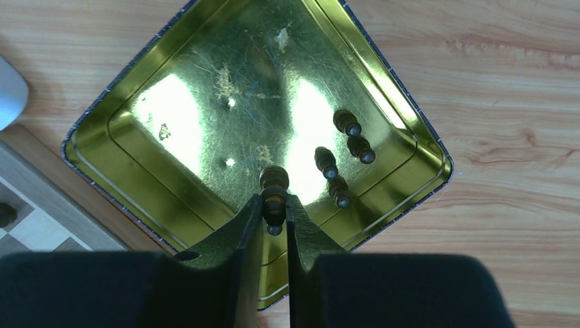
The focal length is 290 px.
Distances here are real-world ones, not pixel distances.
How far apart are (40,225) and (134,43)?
14.7cm

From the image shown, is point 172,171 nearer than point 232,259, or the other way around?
point 232,259

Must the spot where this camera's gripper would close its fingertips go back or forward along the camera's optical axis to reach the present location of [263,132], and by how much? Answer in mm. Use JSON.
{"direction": "forward", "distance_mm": 66}

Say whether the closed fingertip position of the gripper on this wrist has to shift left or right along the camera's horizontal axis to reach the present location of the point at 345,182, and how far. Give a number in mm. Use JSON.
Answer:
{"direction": "right", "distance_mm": 50}

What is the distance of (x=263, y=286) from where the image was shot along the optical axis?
230 mm

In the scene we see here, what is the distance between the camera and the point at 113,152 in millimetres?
205

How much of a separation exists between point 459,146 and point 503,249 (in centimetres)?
11.7

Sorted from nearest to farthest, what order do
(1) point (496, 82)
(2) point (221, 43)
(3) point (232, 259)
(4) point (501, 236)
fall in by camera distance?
(3) point (232, 259), (2) point (221, 43), (1) point (496, 82), (4) point (501, 236)

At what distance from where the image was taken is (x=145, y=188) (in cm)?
20.6

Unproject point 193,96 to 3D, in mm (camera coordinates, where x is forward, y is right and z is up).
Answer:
(204, -65, 46)

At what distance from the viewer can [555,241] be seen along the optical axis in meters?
0.266

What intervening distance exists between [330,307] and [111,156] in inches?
8.37

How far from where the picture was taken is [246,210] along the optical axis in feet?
0.382

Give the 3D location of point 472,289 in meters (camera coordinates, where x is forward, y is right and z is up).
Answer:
(0.031, 0.020, -0.014)

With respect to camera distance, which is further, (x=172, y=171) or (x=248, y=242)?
(x=172, y=171)

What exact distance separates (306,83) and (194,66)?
7.6 centimetres

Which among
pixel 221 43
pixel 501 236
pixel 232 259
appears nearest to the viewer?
pixel 232 259

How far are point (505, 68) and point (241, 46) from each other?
18.9 centimetres

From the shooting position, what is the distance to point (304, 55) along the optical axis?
19.8 centimetres

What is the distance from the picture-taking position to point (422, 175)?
199mm

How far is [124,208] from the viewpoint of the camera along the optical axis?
0.177 m

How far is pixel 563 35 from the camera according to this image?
20.5 cm

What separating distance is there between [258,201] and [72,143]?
0.119m

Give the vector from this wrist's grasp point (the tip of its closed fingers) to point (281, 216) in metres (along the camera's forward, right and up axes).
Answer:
(-0.011, 0.003, -0.006)

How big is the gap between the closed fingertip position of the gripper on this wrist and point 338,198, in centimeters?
7.3

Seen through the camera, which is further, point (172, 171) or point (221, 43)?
point (172, 171)

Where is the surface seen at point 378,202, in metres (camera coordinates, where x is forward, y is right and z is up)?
(0.217, 0.067, -0.030)
